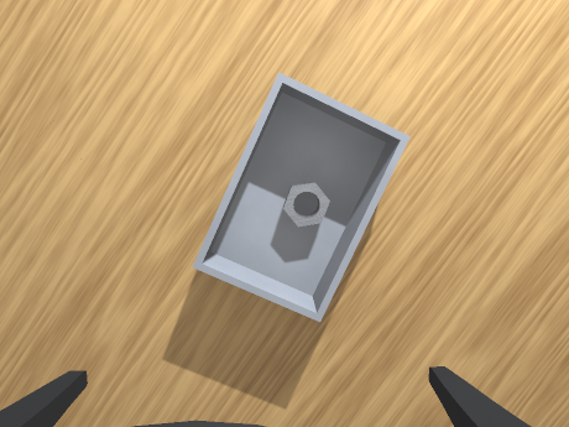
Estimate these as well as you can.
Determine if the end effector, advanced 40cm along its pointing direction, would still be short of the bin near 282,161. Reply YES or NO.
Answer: NO
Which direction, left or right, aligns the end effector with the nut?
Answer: Right
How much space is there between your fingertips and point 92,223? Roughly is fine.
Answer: 35cm
